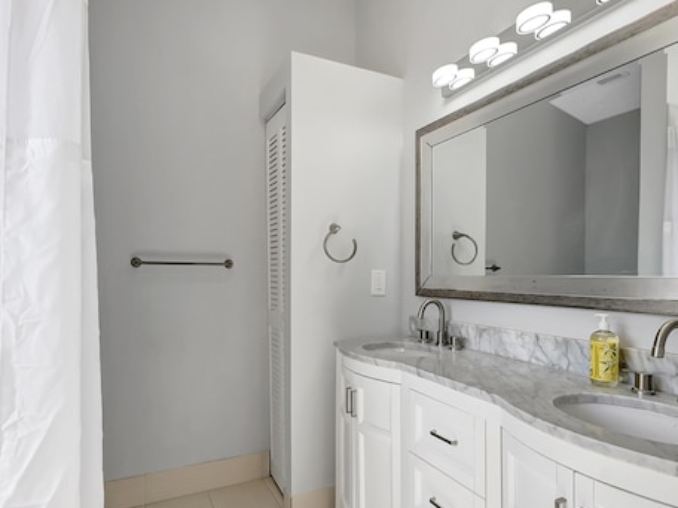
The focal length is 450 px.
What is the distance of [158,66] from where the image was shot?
240 centimetres

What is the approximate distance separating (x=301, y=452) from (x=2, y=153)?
1638 mm

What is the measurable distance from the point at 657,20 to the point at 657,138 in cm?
30

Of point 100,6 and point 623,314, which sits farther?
point 100,6

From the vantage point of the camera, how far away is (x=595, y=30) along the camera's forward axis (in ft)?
4.37

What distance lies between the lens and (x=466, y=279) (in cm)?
183

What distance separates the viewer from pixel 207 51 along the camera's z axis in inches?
98.0

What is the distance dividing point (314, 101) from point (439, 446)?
1536 millimetres

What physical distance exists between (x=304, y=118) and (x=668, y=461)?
5.89 ft

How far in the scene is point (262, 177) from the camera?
2570mm

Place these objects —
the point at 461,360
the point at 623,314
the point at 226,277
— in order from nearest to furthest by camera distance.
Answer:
the point at 623,314, the point at 461,360, the point at 226,277

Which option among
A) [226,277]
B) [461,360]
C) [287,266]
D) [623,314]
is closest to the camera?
[623,314]

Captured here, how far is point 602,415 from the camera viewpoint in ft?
3.69

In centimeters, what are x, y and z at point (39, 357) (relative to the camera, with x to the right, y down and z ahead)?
(-67, 23, 103)

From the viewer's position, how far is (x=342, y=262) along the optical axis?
2.14 metres

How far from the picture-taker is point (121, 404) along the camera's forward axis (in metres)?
2.29

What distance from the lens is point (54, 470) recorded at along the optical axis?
1.03 m

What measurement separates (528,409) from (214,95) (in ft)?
7.27

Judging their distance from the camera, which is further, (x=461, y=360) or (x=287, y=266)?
(x=287, y=266)

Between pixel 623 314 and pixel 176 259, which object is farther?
pixel 176 259

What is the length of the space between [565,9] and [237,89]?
67.7 inches

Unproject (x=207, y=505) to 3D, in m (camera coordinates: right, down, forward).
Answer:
(-0.66, 1.26, 2.27)

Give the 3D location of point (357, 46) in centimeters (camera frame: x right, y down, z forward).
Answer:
(12, -126, 276)
